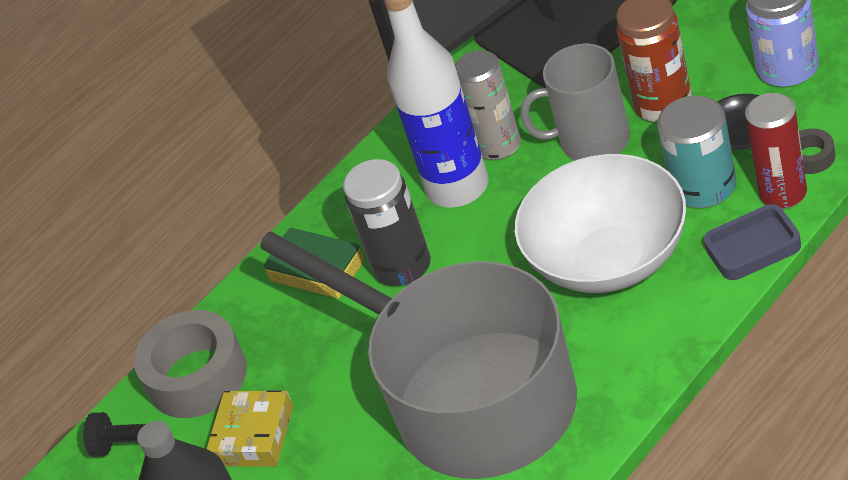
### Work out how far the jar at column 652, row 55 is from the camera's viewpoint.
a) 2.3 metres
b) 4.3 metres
a)

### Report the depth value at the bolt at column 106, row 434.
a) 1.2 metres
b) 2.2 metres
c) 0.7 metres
b)

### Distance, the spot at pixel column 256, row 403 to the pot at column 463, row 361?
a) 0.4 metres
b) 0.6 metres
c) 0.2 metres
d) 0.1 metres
c)

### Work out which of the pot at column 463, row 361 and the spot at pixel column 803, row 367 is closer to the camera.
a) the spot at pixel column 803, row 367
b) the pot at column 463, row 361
b)

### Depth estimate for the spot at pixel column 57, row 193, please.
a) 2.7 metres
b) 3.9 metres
b)

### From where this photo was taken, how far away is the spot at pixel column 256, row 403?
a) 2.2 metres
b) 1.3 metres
a)

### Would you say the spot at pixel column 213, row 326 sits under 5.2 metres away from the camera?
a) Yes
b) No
a)

